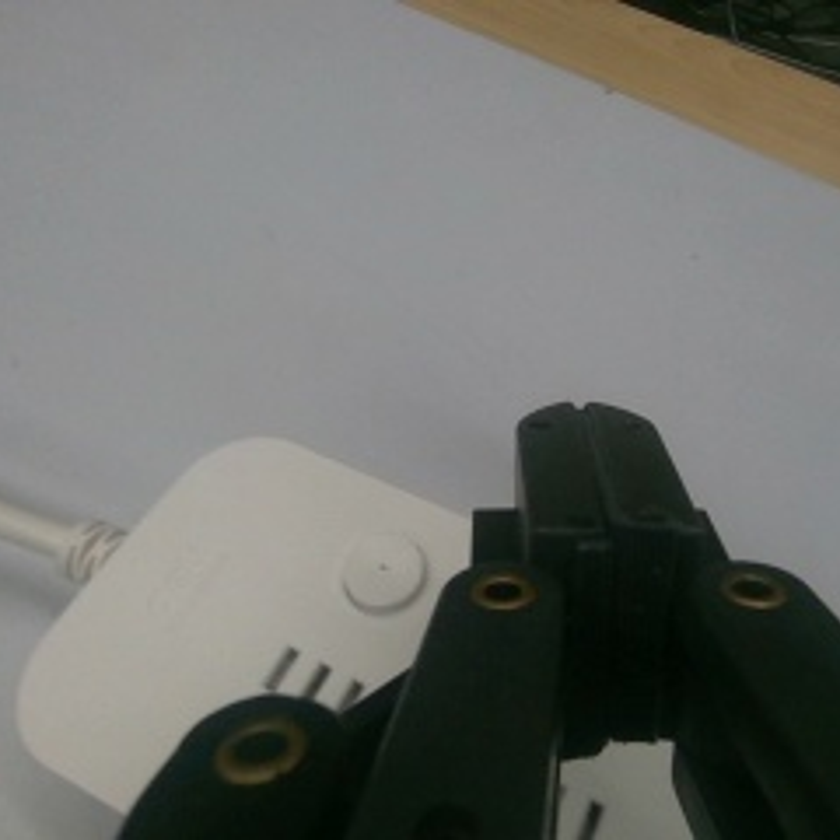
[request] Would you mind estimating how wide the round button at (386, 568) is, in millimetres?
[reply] 14 mm
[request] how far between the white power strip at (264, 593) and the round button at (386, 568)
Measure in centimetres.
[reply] 2 cm
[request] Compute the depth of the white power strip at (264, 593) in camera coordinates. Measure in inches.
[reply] 5 in
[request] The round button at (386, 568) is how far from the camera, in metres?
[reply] 0.13 m
